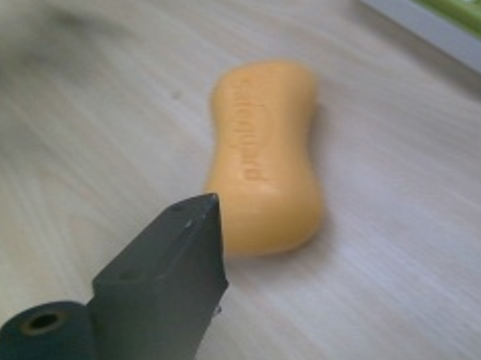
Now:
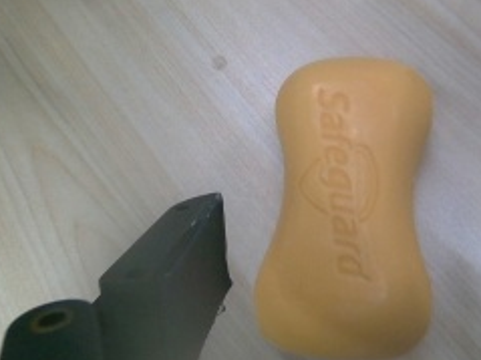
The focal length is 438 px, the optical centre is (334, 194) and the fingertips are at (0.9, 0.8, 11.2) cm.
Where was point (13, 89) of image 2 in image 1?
[26, 138]
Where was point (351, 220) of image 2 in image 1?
[253, 148]
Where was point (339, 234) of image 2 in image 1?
[245, 158]
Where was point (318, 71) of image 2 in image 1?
[233, 72]
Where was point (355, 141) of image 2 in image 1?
[255, 104]
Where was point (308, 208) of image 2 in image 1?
[225, 147]
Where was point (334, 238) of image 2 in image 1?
[242, 161]
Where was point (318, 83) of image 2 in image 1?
[232, 77]
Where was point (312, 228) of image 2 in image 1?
[228, 158]
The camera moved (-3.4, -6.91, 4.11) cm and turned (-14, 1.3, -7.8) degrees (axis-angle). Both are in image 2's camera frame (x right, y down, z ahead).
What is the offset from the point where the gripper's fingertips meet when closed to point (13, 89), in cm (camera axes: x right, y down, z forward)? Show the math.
In image 1: (26, 138)
Lens distortion: small
Corrected for the turn = (26, 138) rotated by (14, -1.3, 7.8) degrees = (5, -26)
Disparity in y = -26 - 89 = -115 px
Pixels from centre = -26 - 194 = -220 px
Depth = (focal length · move down - pixels from centre · move ahead) / disparity = (438 · (-6.91) - (-220) · 4.11) / (-115) = (-3026.58 - (-904.2)) / (-115) = -2122.38 / (-115) = 18.5 cm
Right of the camera ≈ -13.7 cm
Down from the camera ≈ -4.5 cm
Offset = (right, down, depth) - fingertips = (-13.7, -4.5, 18.5) - (0.9, 0.8, 11.2) = (-14.6, -5.3, 7.3) cm
Is that point where the fingertips would close? no
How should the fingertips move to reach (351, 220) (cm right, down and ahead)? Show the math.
In image 1: (253, 148)
Lens distortion: small
Corrected for the turn = (253, 148) rotated by (14, -1.3, 7.8) degrees = (252, 22)
Disparity in y = 22 - 220 = -198 px
Pixels from centre = 22 - 194 = -172 px
Depth = (focal length · move down - pixels from centre · move ahead) / disparity = (438 · (-6.91) - (-172) · 4.11) / (-198) = (-3026.58 - (-706.92)) / (-198) = -2319.66 / (-198) = 11.7 cm
Right of the camera = (x - centre x) · depth / focal length = (351 - 334) · 11.7 / 438 = 0.5 cm
Down from the camera = (y - centre y) · depth / focal length = (220 - 194) · 11.7 / 438 = 0.7 cm
Offset = (right, down, depth) - fingertips = (0.5, 0.7, 11.7) - (0.9, 0.8, 11.2) = (-0.4, -0.1, 0.5) cm
Is that point where the fingertips would close? yes
